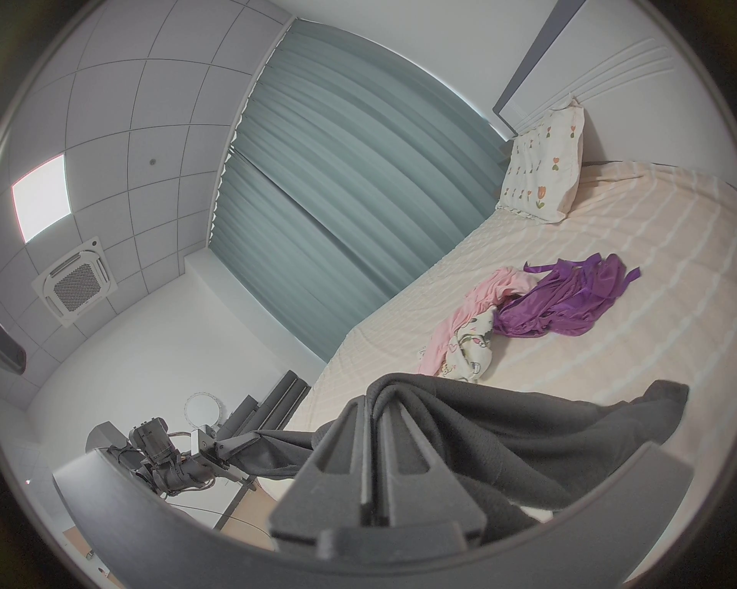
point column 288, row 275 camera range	2.4 meters.
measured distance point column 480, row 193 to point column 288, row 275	2.2 meters.
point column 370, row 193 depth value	1.6 meters.
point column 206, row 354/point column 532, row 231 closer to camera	Point column 532, row 231.
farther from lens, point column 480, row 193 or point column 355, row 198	Point column 355, row 198.
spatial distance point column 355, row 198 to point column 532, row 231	1.4 meters.
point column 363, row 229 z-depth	1.7 meters.
